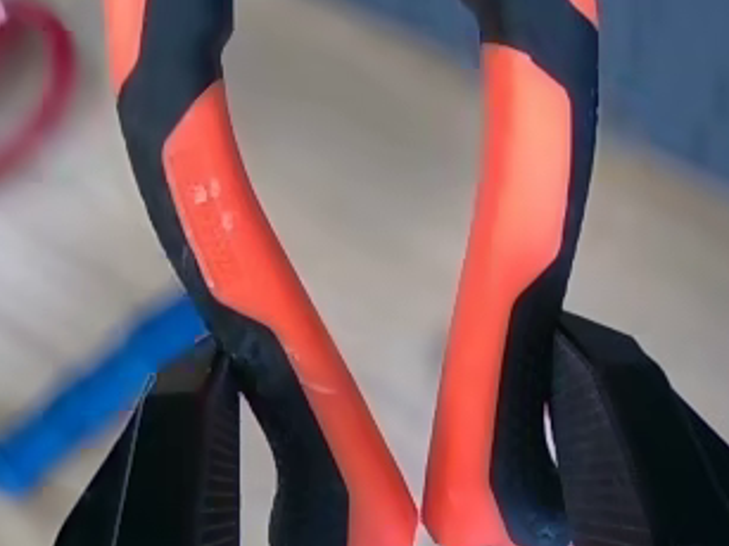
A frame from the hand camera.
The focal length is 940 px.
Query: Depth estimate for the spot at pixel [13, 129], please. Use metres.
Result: 0.318 m
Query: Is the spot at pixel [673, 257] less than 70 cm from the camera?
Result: yep
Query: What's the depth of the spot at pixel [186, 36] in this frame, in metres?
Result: 0.112 m
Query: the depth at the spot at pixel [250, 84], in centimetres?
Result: 31.2 cm
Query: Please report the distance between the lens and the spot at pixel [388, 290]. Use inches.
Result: 11.1 in
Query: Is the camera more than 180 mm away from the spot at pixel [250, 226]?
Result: nope
